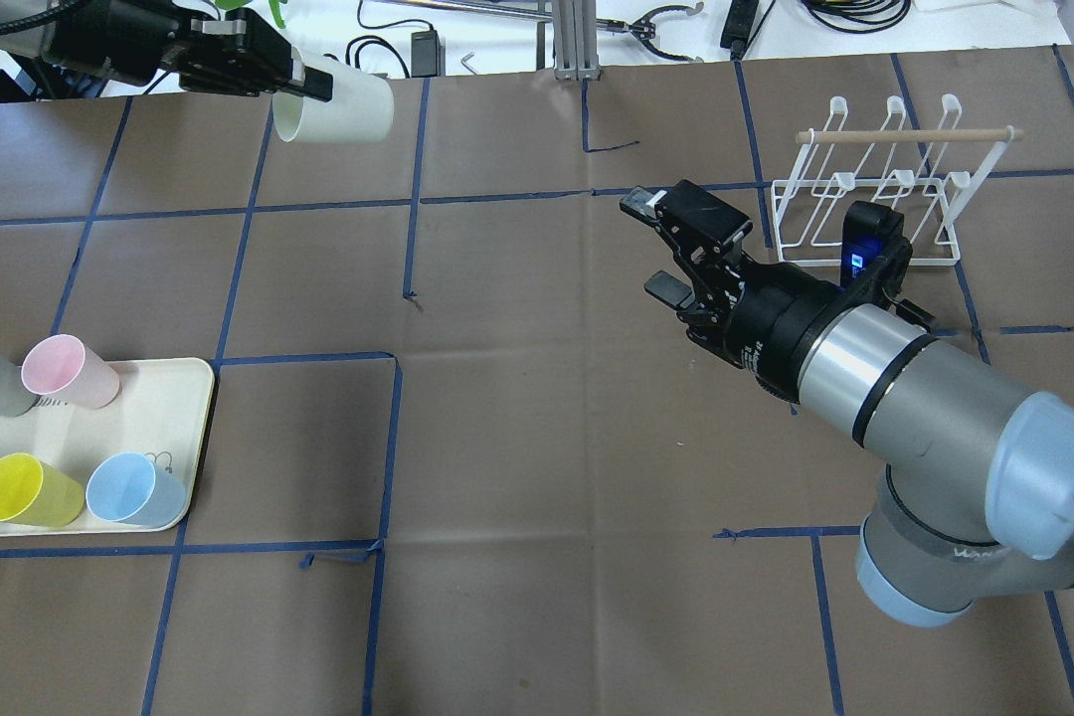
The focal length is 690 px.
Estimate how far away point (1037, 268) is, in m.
0.90
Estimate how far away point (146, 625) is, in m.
0.77
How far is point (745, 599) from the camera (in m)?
0.75
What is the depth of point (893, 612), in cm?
45.6
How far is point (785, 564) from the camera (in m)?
0.77
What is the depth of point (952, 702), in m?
0.70
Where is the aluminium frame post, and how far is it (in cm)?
(575, 54), 102.6 cm
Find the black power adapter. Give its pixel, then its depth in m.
(426, 49), 1.214 m
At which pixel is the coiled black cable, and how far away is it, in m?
(849, 16), 1.208 m
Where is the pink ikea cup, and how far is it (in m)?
(62, 364), 0.871 m
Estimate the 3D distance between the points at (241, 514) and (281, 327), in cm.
24.7
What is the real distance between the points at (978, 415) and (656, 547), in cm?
47.7
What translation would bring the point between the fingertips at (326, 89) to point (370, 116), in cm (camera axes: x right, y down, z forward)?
2.6, 1.2, 3.1
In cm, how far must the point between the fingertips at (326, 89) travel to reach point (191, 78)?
9.9
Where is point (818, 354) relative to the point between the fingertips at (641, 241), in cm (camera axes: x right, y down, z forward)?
8.9, 8.8, -13.3
